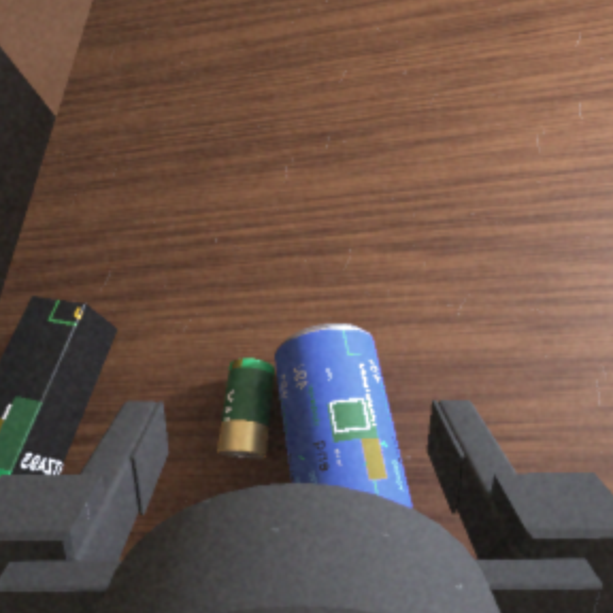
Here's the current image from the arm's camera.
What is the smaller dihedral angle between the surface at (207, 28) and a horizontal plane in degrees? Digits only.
0
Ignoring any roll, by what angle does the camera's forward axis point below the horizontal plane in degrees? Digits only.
61
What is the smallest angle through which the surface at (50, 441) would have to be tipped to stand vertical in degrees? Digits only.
0
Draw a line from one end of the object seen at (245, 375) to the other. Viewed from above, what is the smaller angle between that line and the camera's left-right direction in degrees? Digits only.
86
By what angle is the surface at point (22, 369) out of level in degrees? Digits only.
0
